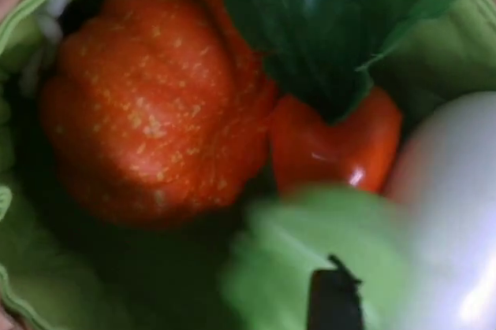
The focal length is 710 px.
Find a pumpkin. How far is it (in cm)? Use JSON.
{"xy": [156, 95], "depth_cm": 19.3}
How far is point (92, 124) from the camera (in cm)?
19.7
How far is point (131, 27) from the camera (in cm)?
19.9
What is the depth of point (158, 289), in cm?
26.3
